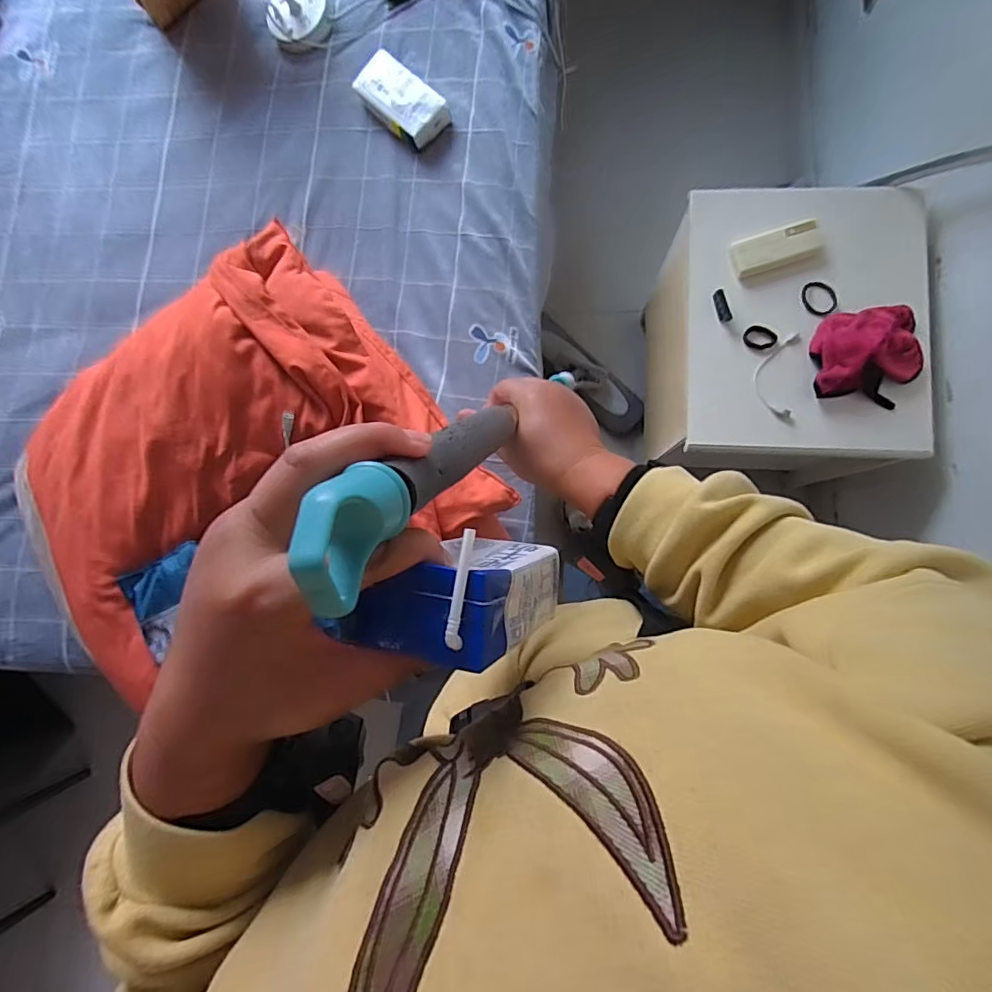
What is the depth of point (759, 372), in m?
0.89
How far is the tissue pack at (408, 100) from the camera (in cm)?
100.3
